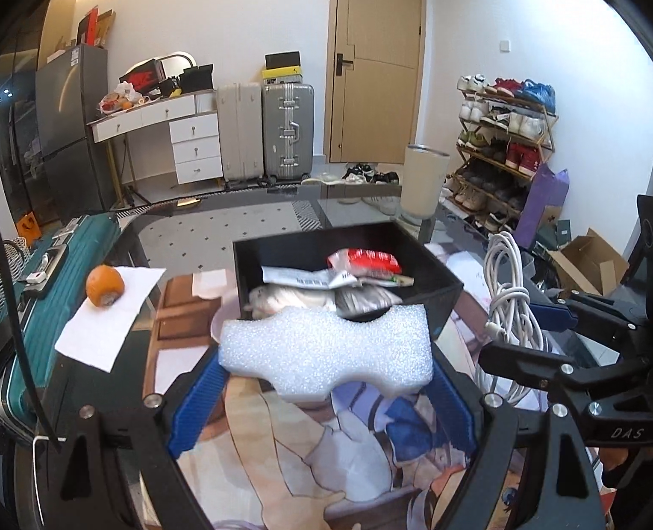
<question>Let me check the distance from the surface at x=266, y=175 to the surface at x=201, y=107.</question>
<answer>Approx. 70.6cm</answer>
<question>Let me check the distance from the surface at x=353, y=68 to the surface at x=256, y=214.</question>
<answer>Approx. 214.8cm</answer>
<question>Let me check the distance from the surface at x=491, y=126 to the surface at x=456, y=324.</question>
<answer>Approx. 153.9cm</answer>
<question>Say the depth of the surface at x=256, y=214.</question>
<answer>Approx. 46.0cm</answer>
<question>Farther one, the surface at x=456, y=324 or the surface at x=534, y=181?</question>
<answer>The surface at x=534, y=181</answer>
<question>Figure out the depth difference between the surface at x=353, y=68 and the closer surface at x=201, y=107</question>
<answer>Approx. 43.9cm</answer>
